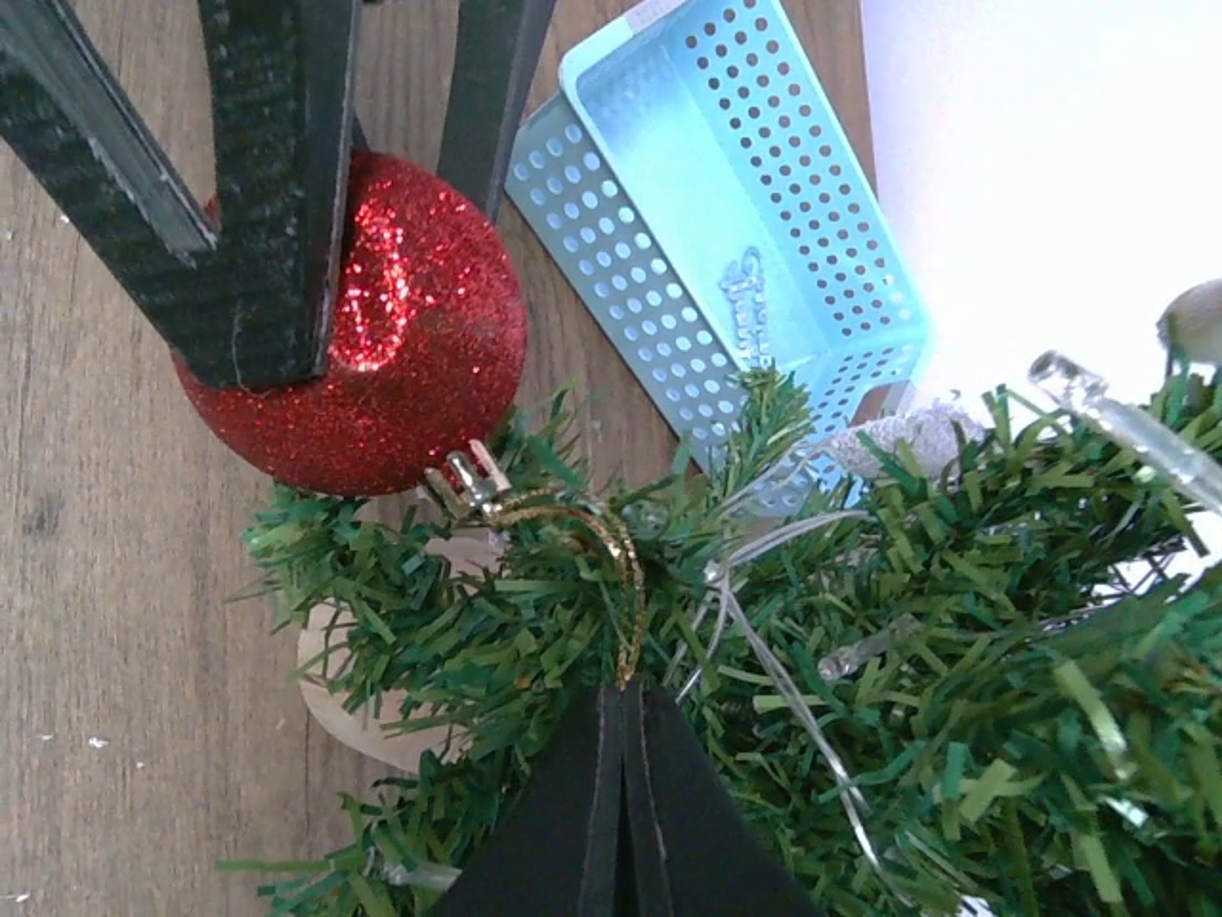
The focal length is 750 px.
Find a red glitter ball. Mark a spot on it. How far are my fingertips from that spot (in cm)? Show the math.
Where the fingertips would meet: pixel (619, 727), depth ≈ 9.5 cm
Red glitter ball: pixel (426, 352), depth ≈ 9.3 cm
Forward = object depth − fingertip depth = 9.3 − 9.5 = -0.2 cm
Right of the fingertips ≈ -2.4 cm
Down from the fingertips ≈ -4.8 cm
Total distance = √(forward² + right² + down²) = √((-0.2)² + (-2.4)² + (-4.8)²) = 5.4 cm
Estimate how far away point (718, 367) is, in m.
0.400
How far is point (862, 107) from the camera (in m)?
0.697
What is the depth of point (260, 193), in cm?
7.5
